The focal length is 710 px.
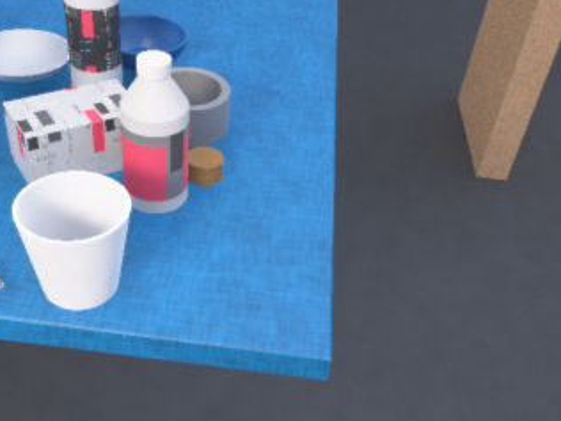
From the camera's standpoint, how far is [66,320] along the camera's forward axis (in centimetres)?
57.7

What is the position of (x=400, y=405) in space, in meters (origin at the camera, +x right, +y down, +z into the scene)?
(0.260, 0.425, 1.531)

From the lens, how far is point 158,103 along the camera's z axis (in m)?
0.627

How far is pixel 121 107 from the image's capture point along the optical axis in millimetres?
640

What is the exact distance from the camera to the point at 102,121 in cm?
69.4

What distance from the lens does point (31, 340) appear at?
1.926ft

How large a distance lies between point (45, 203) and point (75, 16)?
0.279 metres

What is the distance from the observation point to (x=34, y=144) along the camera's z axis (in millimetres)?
665

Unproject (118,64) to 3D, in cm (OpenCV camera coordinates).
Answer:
(-19.1, -17.0, 83.0)

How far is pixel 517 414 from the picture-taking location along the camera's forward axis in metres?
1.547

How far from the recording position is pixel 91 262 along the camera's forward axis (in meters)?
0.546

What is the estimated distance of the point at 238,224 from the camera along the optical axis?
694 millimetres

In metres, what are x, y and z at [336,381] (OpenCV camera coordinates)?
(0.124, 0.380, 1.565)
